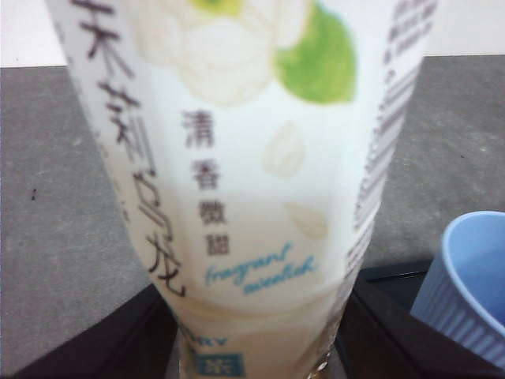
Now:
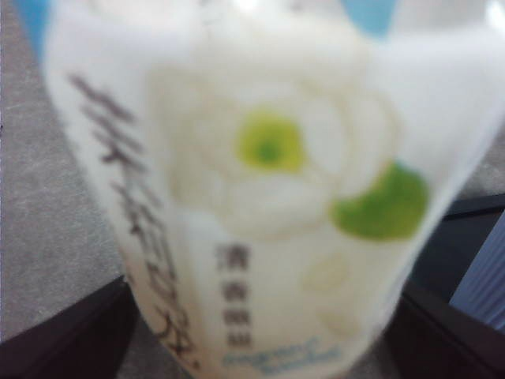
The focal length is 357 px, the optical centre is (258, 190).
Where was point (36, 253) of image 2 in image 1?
[68, 301]
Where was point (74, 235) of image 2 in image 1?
[98, 286]
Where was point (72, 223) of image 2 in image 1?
[96, 276]
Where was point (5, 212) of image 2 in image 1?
[40, 265]
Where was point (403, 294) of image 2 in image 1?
on the gripper
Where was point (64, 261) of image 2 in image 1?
[90, 308]
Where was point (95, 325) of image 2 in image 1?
on the gripper
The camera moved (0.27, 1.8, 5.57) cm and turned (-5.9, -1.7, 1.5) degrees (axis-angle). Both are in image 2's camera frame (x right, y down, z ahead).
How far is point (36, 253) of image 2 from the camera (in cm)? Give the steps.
Same point in image 1: (68, 301)
Lens distortion: small
Corrected for the turn = (68, 301) rotated by (5.9, 1.7, -1.5) degrees = (89, 265)
Parallax in x = 89 - 36 = 53 px
Pixels from centre = 89 - 258 = -169 px
Depth = (focal length * move right - pixels from centre * move ahead) / parallax = (357 * 0.27 - (-169) * 5.57) / 53 = (96.39 - (-941.33)) / 53 = 1037.72 / 53 = 19.6 cm
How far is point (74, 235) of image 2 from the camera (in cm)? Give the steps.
Same point in image 1: (98, 286)
Lens distortion: small
Corrected for the turn = (98, 286) rotated by (5.9, 1.7, -1.5) degrees = (116, 250)
Parallax in x = 116 - 74 = 42 px
Pixels from centre = 116 - 258 = -142 px
Depth = (focal length * move right - pixels from centre * move ahead) / parallax = (357 * 0.27 - (-142) * 5.57) / 42 = (96.39 - (-790.94)) / 42 = 887.33 / 42 = 21.1 cm
